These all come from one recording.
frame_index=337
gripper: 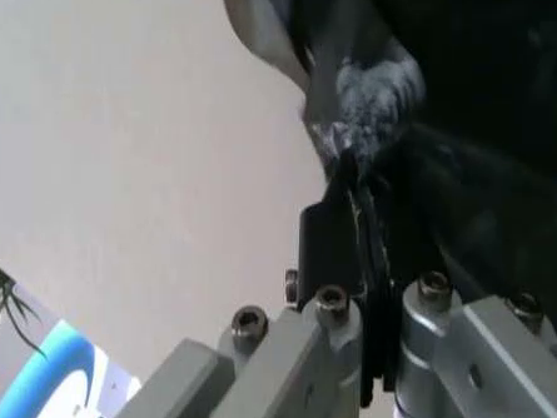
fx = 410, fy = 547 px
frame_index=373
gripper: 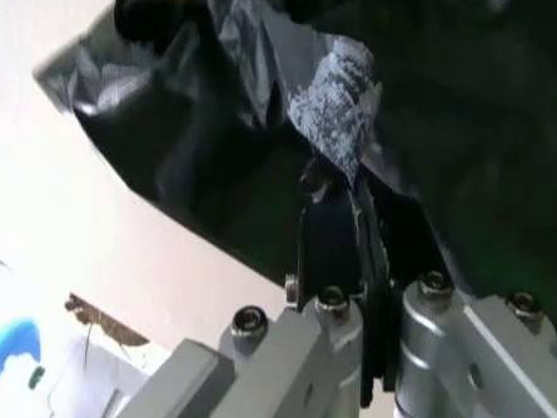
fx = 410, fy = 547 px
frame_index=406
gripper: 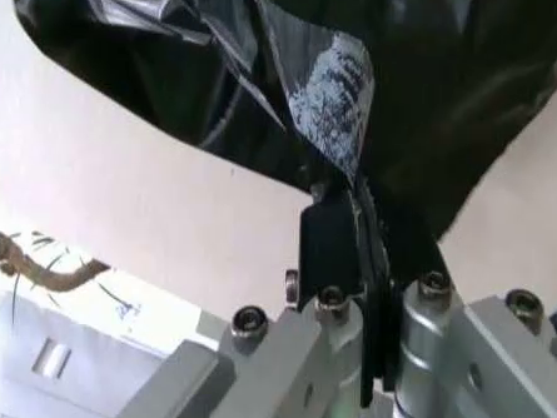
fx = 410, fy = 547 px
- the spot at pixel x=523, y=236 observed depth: 45 cm
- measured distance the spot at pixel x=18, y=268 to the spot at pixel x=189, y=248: 79 cm
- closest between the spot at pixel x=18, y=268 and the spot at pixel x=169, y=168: The spot at pixel x=169, y=168
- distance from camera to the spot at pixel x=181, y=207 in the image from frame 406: 57 cm
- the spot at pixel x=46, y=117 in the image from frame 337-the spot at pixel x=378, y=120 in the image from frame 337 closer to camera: The spot at pixel x=378, y=120 in the image from frame 337
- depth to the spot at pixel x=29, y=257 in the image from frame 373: 63 cm
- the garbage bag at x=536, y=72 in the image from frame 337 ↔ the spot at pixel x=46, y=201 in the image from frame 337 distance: 47 cm
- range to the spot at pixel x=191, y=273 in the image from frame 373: 50 cm
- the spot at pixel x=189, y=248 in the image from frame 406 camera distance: 62 cm
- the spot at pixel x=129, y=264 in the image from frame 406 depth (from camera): 68 cm
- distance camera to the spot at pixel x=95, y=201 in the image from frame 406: 60 cm
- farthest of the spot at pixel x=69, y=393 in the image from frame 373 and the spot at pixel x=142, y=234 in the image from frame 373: The spot at pixel x=69, y=393 in the image from frame 373
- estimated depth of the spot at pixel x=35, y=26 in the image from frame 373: 36 cm
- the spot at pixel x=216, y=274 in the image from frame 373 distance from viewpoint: 48 cm
